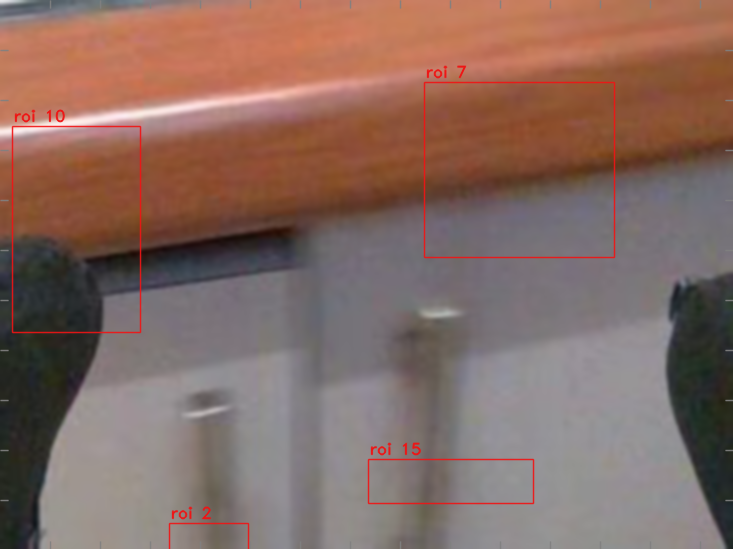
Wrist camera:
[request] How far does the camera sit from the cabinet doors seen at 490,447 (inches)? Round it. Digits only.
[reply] 13
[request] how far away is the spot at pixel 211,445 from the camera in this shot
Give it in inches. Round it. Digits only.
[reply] 11
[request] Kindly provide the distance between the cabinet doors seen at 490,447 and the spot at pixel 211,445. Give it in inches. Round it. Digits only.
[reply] 4
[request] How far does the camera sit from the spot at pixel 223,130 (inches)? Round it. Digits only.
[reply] 8
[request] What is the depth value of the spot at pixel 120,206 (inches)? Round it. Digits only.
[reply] 8
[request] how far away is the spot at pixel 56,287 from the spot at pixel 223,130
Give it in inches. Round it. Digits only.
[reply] 5
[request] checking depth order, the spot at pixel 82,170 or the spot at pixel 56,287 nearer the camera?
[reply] spot at pixel 56,287
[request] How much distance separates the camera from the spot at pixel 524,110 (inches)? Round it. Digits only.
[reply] 9
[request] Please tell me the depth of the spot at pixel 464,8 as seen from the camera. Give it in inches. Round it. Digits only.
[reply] 10
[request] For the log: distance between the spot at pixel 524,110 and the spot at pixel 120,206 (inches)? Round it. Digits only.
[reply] 4
